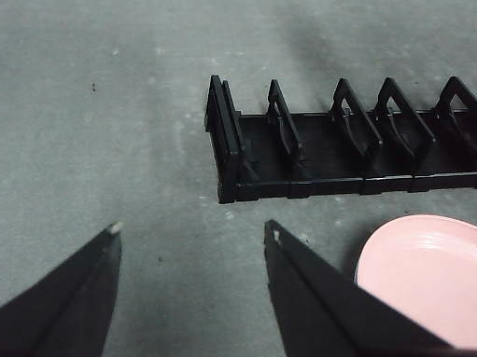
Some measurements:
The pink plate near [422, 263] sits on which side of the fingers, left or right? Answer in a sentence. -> To bring the tool in line with the pink plate near [422, 263], nudge it right.
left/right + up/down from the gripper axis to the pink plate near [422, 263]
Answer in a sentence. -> In gripper coordinates, pointing the fingers straight at the pink plate near [422, 263] calls for a shift of 0.216m right and 0.187m down.
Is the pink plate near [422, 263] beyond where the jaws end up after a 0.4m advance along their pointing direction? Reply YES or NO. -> NO.
